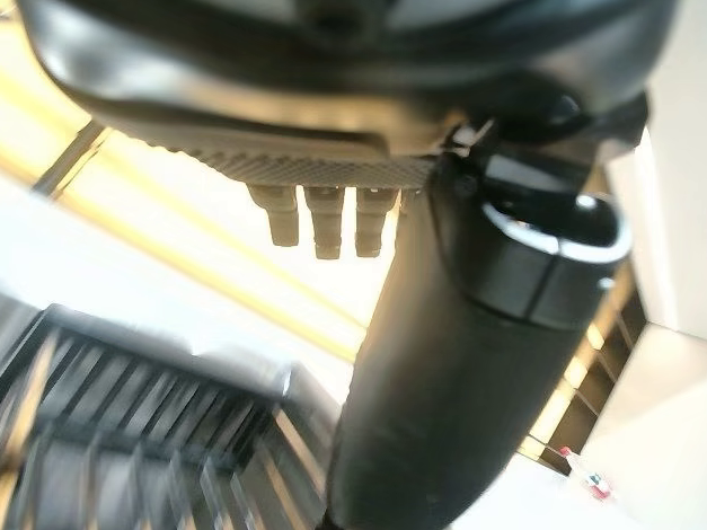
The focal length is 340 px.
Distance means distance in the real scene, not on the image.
A straight line from point (52, 309) to point (226, 430) would be 6.6 in long.
The camera sees point (52, 309) at a depth of 9.9 in.
The z-distance from the camera to point (109, 31) is 1.8 in.
The straight-line distance between point (199, 151) and point (109, 31) is 0.9 in.
Straight-line distance, point (542, 59) to point (365, 341): 2.2 in.
Looking through the camera, point (365, 341) is about 2.9 in away.
